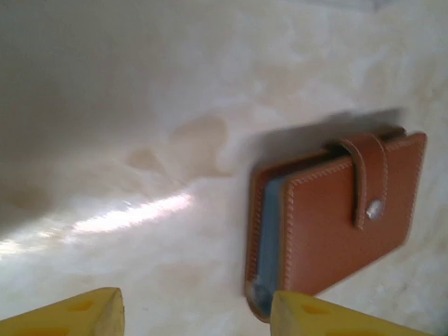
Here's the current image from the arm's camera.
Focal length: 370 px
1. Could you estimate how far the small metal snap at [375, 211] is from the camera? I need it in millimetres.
approx. 171 mm
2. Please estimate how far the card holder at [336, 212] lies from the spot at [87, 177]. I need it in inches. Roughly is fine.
approx. 4 in
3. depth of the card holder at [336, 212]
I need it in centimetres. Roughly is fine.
approx. 16 cm
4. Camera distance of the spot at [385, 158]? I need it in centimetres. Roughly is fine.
approx. 17 cm
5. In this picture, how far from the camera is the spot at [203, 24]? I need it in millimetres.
approx. 116 mm
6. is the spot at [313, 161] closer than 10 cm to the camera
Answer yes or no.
no
